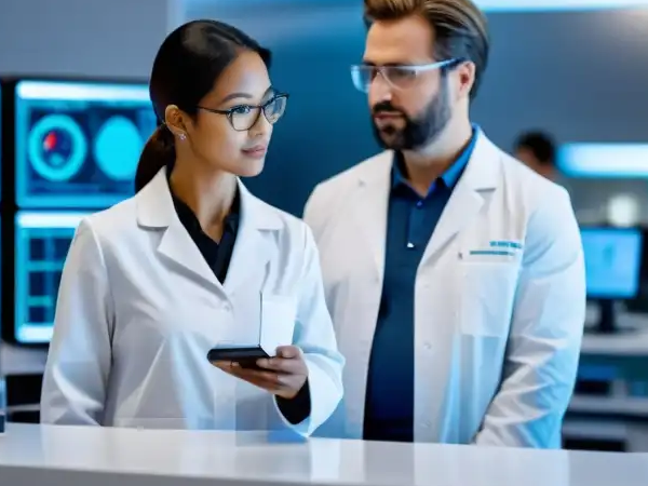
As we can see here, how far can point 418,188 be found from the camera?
3019mm

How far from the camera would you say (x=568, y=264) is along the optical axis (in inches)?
114

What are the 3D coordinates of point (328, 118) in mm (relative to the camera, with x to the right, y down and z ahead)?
(19, -497, 5985)

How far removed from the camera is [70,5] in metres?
4.95

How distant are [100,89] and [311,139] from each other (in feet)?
6.48

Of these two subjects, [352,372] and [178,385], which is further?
[352,372]

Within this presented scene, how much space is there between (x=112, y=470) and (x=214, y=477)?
0.13 metres

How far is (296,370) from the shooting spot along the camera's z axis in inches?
81.6

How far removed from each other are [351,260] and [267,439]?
0.95m

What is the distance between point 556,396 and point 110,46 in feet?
8.54

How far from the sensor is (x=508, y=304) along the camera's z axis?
286 cm

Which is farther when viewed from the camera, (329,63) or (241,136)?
(329,63)

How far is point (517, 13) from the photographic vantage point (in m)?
6.56

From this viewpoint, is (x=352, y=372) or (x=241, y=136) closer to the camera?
(x=241, y=136)

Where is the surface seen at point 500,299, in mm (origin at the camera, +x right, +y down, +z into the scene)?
(334, 107, 2853)

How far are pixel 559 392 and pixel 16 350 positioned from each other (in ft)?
5.43

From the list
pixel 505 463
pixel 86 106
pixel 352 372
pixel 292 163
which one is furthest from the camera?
pixel 292 163

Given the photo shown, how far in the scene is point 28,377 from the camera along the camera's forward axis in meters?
3.84

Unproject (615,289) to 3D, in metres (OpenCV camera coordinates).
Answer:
(1.10, 0.18, 5.67)

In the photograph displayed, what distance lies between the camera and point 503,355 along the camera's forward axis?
113 inches

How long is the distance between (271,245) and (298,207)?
320cm

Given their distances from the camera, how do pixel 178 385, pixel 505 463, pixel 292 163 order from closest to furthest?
pixel 505 463 < pixel 178 385 < pixel 292 163

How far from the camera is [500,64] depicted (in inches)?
260
